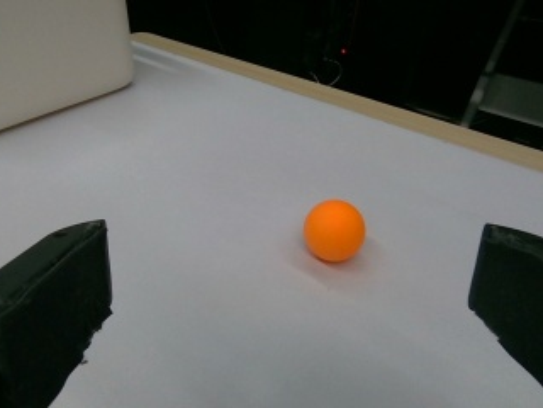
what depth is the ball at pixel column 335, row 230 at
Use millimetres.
224 millimetres.
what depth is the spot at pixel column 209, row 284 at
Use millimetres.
224 millimetres.
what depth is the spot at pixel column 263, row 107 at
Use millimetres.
416 millimetres.
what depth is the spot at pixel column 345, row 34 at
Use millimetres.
1631 millimetres.
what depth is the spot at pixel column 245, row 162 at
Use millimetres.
329 millimetres.
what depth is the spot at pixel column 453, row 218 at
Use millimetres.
284 millimetres.
